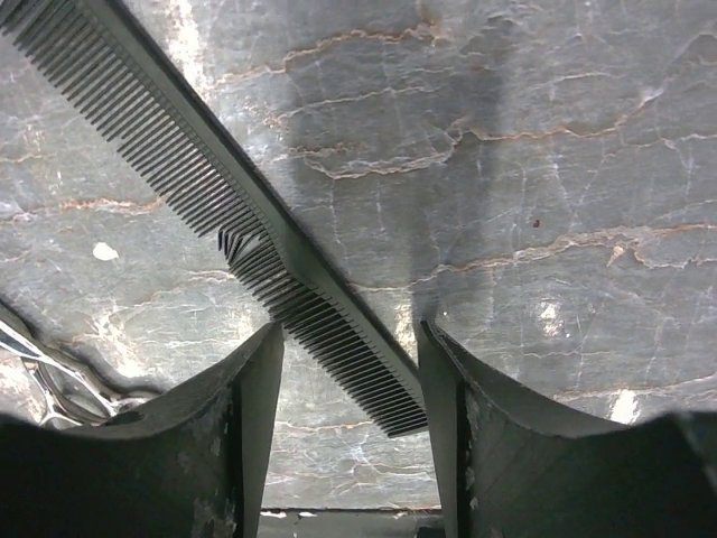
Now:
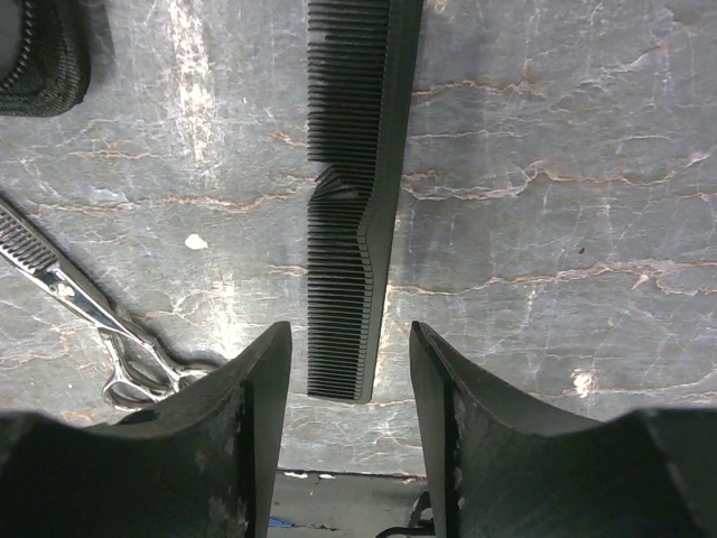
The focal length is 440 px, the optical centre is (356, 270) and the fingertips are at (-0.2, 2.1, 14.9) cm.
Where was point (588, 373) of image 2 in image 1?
[579, 373]
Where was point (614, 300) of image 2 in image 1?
[589, 282]
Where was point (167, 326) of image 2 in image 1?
[97, 351]
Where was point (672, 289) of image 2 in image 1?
[656, 262]
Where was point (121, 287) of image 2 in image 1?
[39, 310]
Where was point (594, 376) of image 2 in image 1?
[586, 376]
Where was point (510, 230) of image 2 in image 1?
[446, 206]
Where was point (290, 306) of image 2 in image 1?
[222, 317]
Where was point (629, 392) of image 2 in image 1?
[632, 393]
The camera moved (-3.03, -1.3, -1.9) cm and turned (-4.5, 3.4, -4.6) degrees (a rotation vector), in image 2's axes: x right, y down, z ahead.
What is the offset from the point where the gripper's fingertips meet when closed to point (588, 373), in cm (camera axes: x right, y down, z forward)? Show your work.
Match in image 1: (579, 373)
Lens distortion: small
With the camera's turn undone = (579, 373) rotated by (4.5, -3.4, 4.6) degrees = (537, 351)
Shift in x = 537 - 588 = -51 px
Pixels from centre = 537 - 356 = 181 px
Depth = (focal length * move right - pixels from centre * move ahead) / shift = (440 * (-3.03) - 181 * (-1.9)) / (-51) = (-1333.2 - (-343.9)) / (-51) = -989.3 / (-51) = 19.4 cm
Right of the camera = (x - centre x) * depth / focal length = (588 - 356) * 19.4 / 440 = 10.2 cm
Down from the camera = (y - centre y) * depth / focal length = (373 - 270) * 19.4 / 440 = 4.5 cm
From the fingertips = (right, down, depth) - fingertips = (10.2, 4.5, 19.4) - (-0.2, 2.1, 14.9) = (10.4, 2.4, 4.5) cm
Between the fingers? no
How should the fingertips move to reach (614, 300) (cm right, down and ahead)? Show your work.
Match in image 1: (589, 282)
Lens distortion: small
With the camera's turn undone = (589, 282) rotated by (4.5, -3.4, 4.6) degrees = (556, 265)
Shift in x = 556 - 614 = -58 px
Pixels from centre = 556 - 356 = 200 px
Depth = (focal length * move right - pixels from centre * move ahead) / shift = (440 * (-3.03) - 200 * (-1.9)) / (-58) = (-1333.2 - (-380)) / (-58) = -953.2 / (-58) = 16.4 cm
Right of the camera = (x - centre x) * depth / focal length = (614 - 356) * 16.4 / 440 = 9.6 cm
Down from the camera = (y - centre y) * depth / focal length = (300 - 270) * 16.4 / 440 = 1.1 cm
From the fingertips = (right, down, depth) - fingertips = (9.6, 1.1, 16.4) - (-0.2, 2.1, 14.9) = (9.8, -1.0, 1.5) cm
Between the fingers? no
